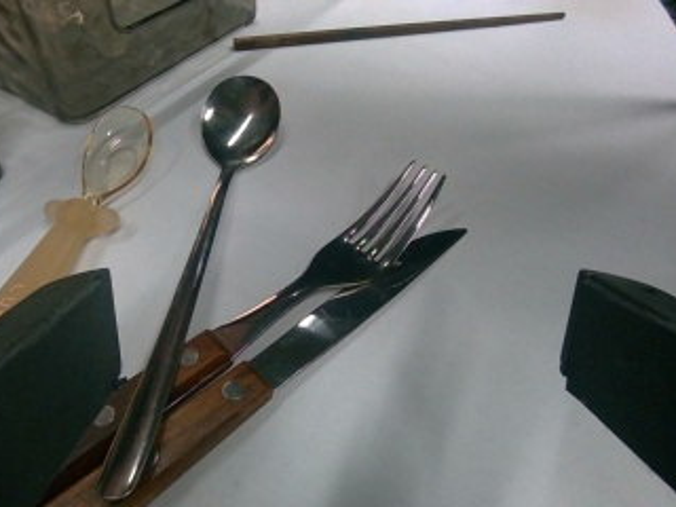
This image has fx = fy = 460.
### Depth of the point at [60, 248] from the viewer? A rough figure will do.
15 cm

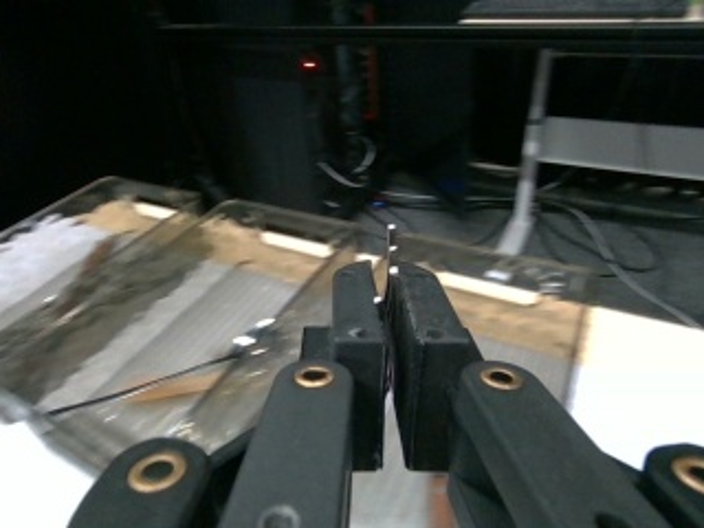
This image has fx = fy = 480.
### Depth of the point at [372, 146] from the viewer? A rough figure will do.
181 cm

